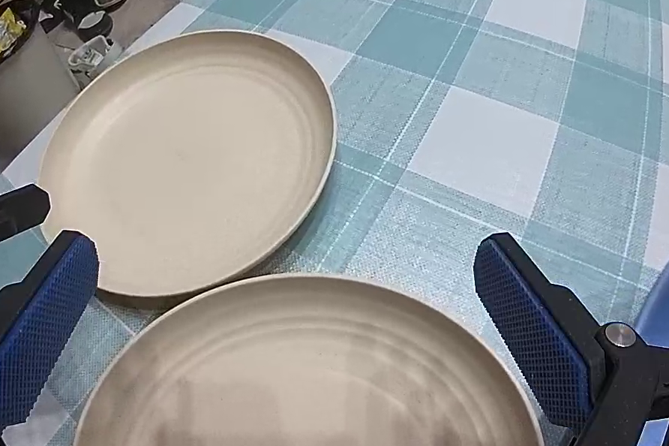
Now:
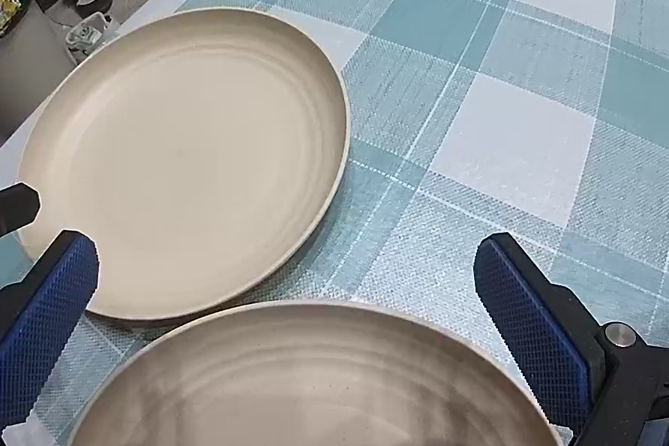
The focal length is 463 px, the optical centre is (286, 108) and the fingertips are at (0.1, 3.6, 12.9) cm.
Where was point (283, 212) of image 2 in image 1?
[275, 206]
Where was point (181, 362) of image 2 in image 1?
[184, 335]
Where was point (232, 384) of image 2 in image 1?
[231, 355]
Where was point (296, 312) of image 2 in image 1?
[291, 286]
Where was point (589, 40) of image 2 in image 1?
[555, 54]
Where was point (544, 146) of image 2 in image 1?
[511, 148]
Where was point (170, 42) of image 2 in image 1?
[176, 61]
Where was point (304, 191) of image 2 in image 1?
[296, 189]
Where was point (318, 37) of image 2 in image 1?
[309, 55]
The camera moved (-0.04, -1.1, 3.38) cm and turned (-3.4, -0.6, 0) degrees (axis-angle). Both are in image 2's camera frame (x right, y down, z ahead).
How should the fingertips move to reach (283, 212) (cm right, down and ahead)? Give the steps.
In image 1: (275, 206)
Lens distortion: small
With the camera's turn undone = (275, 206) rotated by (3.4, 0.6, 0) degrees = (280, 178)
Shift in y = 178 - 212 = -34 px
Pixels from centre = 178 - 108 = 70 px
Depth = (focal length × move down - pixels from centre × move ahead) / shift = (463 × (-1.1) - 70 × 3.38) / (-34) = (-509.3 - 236.6) / (-34) = -745.9 / (-34) = 21.9 cm
Right of the camera = (x - centre x) × depth / focal length = (283 - 286) × 21.9 / 463 = -0.1 cm
Down from the camera = (y - centre y) × depth / focal length = (212 - 108) × 21.9 / 463 = 4.9 cm
From the fingertips = (right, down, depth) - fingertips = (-0.1, 4.9, 21.9) - (0.1, 3.6, 12.9) = (-0.2, 1.3, 9.0) cm
Between the fingers? no
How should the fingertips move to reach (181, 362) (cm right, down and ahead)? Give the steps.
In image 1: (184, 335)
Lens distortion: too large to triangulate
Depth ≈ 16.7 cm
Right of the camera ≈ -4.3 cm
Down from the camera ≈ 10.5 cm
From the fingertips = (right, down, depth) - fingertips = (-4.3, 10.5, 16.7) - (0.1, 3.6, 12.9) = (-4.4, 6.9, 3.8) cm
Between the fingers? no
